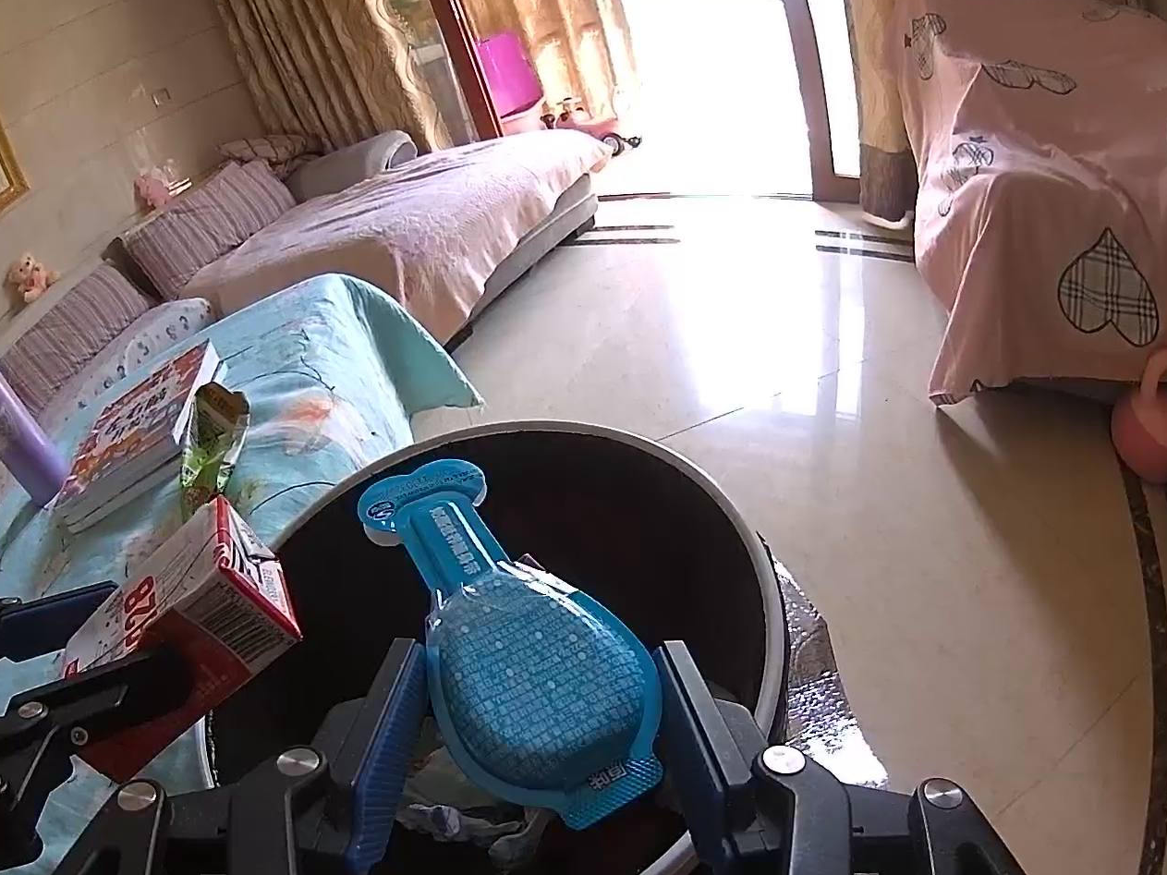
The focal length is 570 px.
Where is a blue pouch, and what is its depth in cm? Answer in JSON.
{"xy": [545, 695], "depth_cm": 9.6}
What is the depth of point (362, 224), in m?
1.23
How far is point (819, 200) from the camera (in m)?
1.56
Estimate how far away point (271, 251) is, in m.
1.43
